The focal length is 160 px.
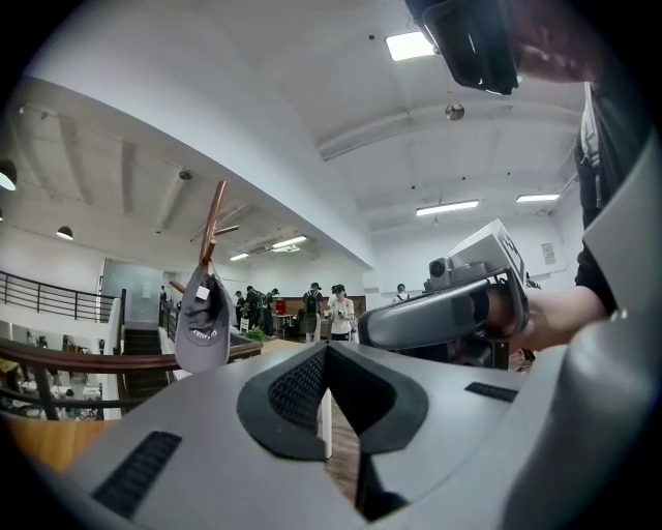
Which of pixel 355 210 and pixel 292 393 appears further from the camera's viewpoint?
pixel 355 210

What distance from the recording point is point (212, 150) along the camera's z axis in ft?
2.399

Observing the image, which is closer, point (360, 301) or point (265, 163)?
point (265, 163)

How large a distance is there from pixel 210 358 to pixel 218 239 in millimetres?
5554

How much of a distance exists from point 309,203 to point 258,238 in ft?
11.441

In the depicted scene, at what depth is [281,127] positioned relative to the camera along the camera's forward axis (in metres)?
1.379

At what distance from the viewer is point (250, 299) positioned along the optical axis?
386.3cm

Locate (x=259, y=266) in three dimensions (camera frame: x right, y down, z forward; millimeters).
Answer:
(-2493, 64, 5265)

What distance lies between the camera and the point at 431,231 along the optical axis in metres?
3.516

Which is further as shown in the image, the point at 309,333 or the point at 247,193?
the point at 309,333

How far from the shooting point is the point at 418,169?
2277 millimetres

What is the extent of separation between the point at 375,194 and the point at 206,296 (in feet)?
10.925

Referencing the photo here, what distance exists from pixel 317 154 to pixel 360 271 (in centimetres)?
310.1

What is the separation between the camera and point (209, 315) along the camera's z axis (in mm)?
371

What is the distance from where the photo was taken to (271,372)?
0.210 ft

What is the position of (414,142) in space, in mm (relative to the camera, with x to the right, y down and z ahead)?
(1258, -1818, 1793)

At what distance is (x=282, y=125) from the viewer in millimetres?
1389

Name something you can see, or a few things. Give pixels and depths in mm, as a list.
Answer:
- wooden coat stand (210,227): 411 mm
- grey cap (202,326): 342 mm
